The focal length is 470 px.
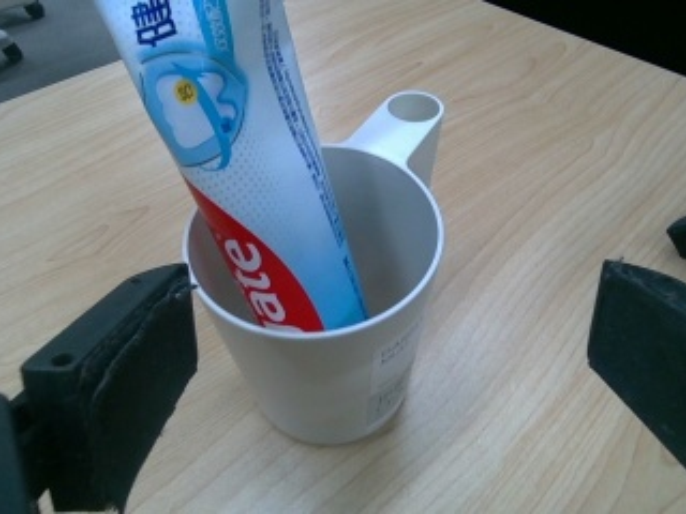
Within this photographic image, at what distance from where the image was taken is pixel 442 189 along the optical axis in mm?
286

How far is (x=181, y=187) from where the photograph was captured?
11.60 inches

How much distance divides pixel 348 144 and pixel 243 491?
13.8 cm

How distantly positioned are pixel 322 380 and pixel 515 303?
0.444 ft

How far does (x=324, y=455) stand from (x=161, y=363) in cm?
12.7

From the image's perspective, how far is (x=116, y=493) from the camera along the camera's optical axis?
68mm

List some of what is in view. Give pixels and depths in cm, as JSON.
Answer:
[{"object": "cup", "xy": [322, 380], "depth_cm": 13.4}, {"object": "tube", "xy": [243, 161], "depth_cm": 11.7}]

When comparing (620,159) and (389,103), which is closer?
(389,103)

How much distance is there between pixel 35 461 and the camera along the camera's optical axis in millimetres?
59

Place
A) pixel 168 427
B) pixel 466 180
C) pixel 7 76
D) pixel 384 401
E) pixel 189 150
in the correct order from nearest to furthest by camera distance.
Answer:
pixel 189 150
pixel 384 401
pixel 168 427
pixel 466 180
pixel 7 76

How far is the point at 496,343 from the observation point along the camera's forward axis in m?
0.22

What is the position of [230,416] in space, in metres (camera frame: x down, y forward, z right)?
(0.069, 0.201, -0.049)

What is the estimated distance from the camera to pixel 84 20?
1.88m

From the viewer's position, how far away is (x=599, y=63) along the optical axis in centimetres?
37.9

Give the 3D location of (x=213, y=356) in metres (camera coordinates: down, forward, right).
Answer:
(0.047, 0.219, -0.061)

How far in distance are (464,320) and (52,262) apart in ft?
0.73

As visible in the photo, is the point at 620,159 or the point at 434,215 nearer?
the point at 434,215

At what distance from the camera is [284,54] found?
126mm
